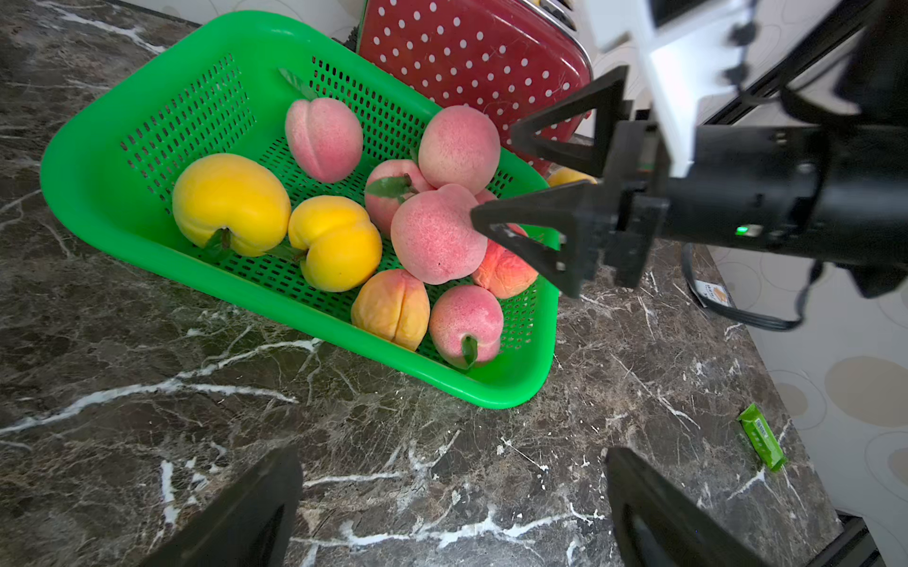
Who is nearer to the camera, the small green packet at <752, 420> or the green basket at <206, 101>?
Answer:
green basket
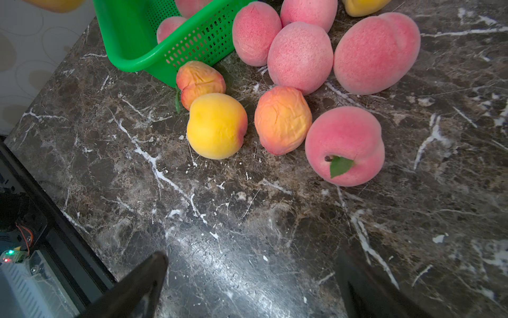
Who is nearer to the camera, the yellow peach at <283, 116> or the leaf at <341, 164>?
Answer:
leaf
